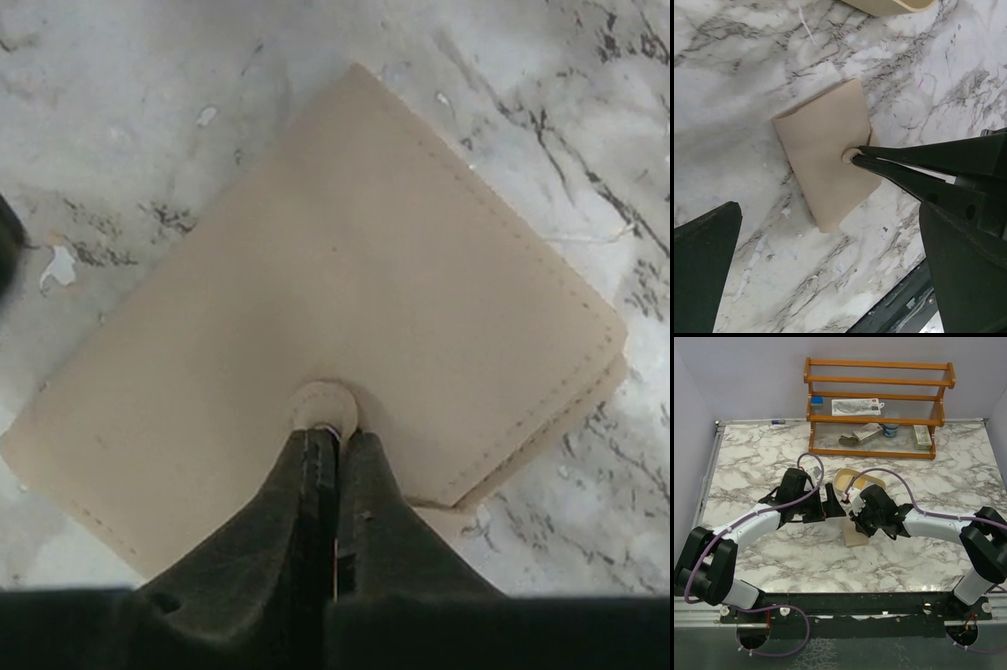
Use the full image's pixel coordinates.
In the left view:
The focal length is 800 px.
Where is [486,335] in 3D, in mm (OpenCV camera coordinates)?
(30, 0, 158)

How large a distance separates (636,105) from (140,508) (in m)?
0.129

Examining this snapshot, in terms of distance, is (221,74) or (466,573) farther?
(221,74)

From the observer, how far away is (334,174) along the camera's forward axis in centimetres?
15.7

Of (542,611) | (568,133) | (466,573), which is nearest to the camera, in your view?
(542,611)

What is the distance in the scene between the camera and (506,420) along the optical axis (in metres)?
0.159

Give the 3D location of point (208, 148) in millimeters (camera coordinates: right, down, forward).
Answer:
(-25, -38, 162)

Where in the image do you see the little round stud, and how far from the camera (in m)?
[324,401], 0.160 m

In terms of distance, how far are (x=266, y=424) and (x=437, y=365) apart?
3.7cm

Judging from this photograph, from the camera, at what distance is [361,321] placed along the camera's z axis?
15.9cm

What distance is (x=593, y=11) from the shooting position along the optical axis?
0.152m

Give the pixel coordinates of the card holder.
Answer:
(322, 324)

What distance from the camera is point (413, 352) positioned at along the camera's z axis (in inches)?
6.26

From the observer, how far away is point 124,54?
16.1 cm

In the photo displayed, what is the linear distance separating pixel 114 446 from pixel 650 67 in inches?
5.18

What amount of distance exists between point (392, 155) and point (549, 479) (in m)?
0.075

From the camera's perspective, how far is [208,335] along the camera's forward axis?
0.163 m

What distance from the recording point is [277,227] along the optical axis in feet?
0.523

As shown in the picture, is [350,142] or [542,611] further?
[350,142]
